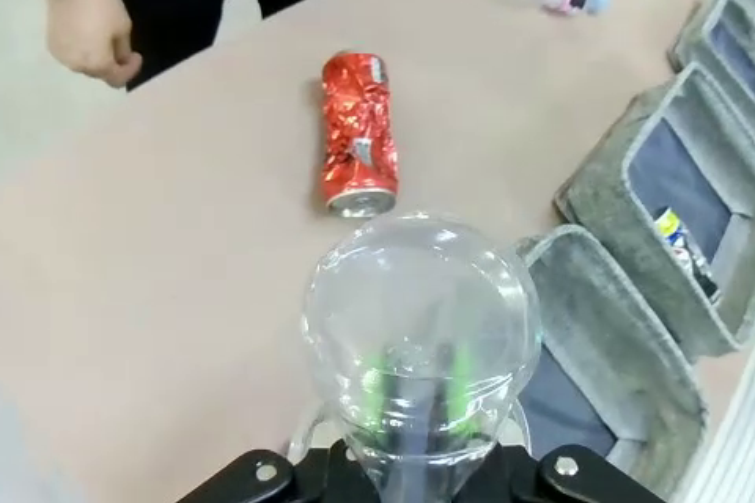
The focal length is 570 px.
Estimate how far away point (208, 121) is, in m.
0.413
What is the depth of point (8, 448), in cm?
98.8
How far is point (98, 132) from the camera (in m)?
0.378
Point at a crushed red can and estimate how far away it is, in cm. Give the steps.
Location: (362, 157)
Edge pixels: (359, 54), (359, 216)
Apparent span = 216 - 54 = 162 px
True span: about 12.4 cm
Distance from the camera = focal length * true span / apparent span = 570 * 12.4 / 162 = 43.6 cm
